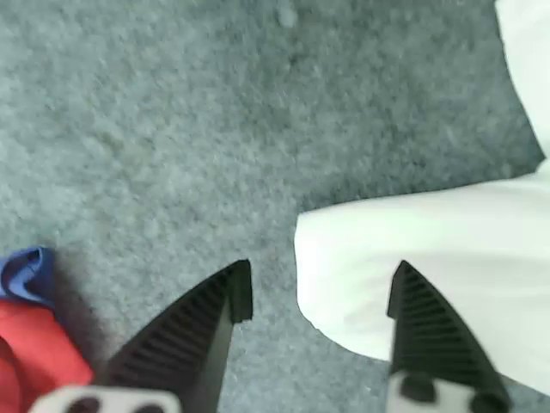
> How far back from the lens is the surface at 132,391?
Close to 7.5 cm.
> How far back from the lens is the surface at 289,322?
Close to 19.9 cm.
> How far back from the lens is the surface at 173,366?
Close to 8.5 cm.
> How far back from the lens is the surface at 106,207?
Close to 17.8 cm.
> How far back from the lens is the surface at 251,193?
Close to 17.6 cm.
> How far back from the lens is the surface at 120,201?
Close to 17.7 cm.
